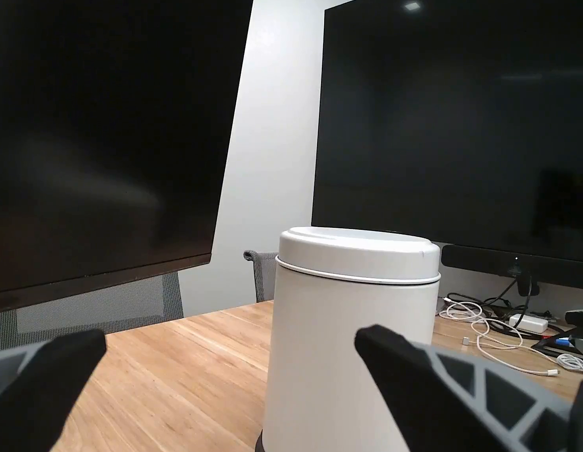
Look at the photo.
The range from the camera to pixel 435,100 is 135 cm.
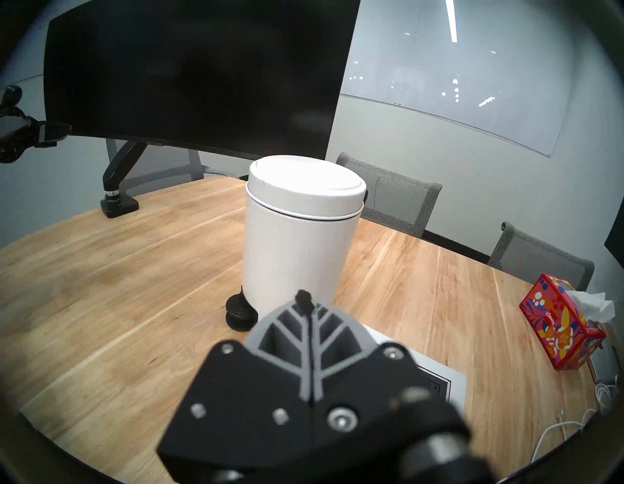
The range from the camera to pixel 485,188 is 202 cm.
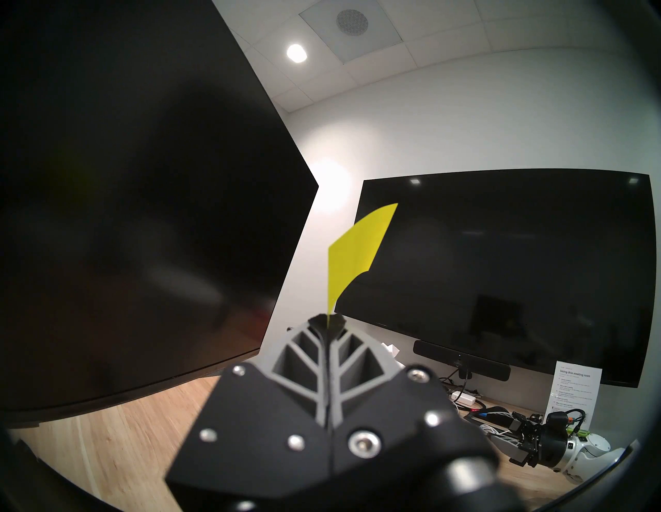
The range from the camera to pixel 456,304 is 122 cm.
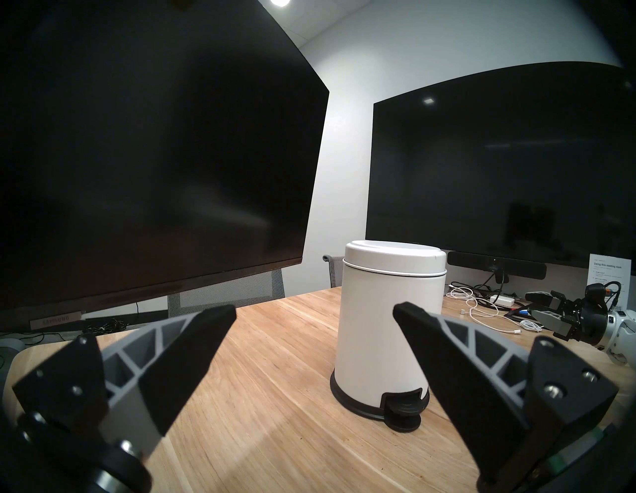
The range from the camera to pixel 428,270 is 33 cm.
